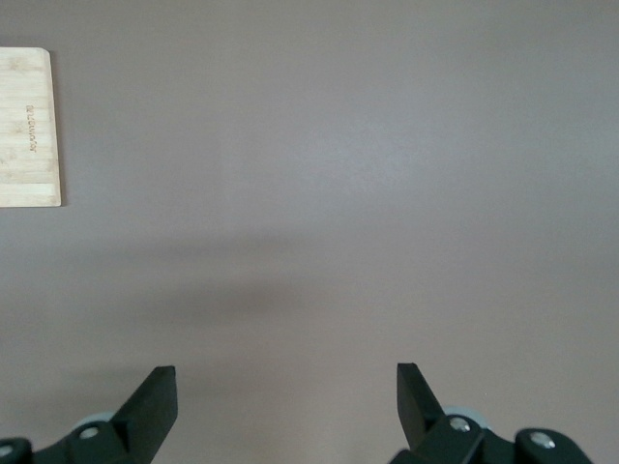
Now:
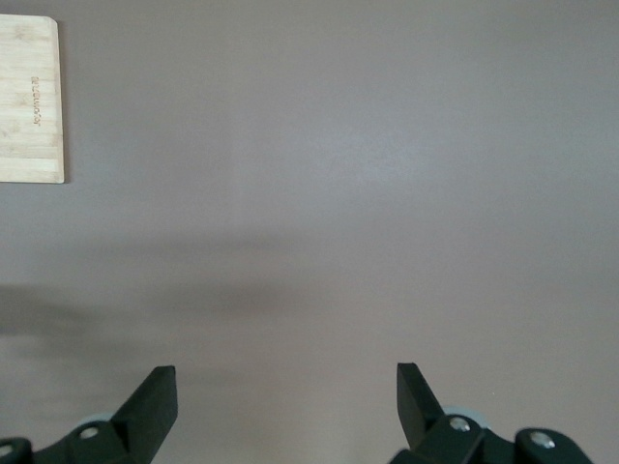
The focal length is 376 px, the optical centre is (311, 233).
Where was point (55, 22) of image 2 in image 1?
[47, 52]
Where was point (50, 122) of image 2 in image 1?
[46, 148]
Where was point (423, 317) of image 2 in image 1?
[414, 322]
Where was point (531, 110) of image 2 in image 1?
[509, 118]
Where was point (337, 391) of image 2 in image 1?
[333, 396]
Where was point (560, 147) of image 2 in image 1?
[539, 152]
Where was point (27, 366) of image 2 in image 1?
[31, 385]
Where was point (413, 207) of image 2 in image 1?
[400, 216]
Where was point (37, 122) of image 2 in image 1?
[33, 148]
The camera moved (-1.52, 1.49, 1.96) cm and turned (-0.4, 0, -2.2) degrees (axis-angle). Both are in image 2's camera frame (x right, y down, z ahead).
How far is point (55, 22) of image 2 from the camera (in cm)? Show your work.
Same point in image 1: (47, 52)
Lens distortion: small
With the camera's turn undone = (47, 52) rotated by (0.4, 0, 2.2) degrees = (53, 39)
Disparity in y = 39 - 22 = 17 px
Pixels from centre = 39 - 233 = -194 px
Depth = (focal length * move down - pixels from centre * move ahead) / disparity = (376 * 1.49 - (-194) * 1.96) / 17 = (560.24 - (-380.24)) / 17 = 940.48 / 17 = 55.3 cm
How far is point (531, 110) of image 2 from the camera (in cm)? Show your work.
Same point in image 1: (509, 118)
Lens distortion: small
With the camera's turn undone = (509, 118) rotated by (0.4, 0, 2.2) degrees = (514, 123)
Disparity in x = 514 - 531 = -17 px
Pixels from centre = 514 - 311 = 203 px
Depth = (focal length * move right - pixels from centre * move ahead) / disparity = (376 * (-1.52) - 203 * 1.96) / (-17) = (-571.52 - 397.88) / (-17) = -969.4 / (-17) = 57.0 cm
